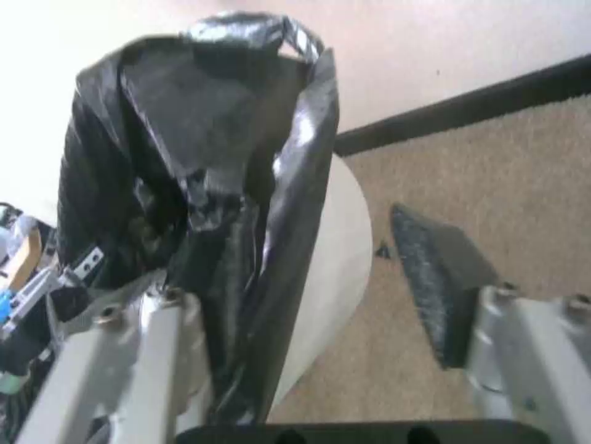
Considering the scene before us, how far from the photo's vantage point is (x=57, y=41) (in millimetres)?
622

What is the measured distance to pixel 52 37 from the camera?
616 mm

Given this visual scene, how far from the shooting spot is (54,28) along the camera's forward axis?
595mm

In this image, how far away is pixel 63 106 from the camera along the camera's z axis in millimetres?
796

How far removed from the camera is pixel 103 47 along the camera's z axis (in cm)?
60.8

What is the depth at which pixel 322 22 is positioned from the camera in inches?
19.05

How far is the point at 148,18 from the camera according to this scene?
535 mm

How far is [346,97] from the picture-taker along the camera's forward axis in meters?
0.584
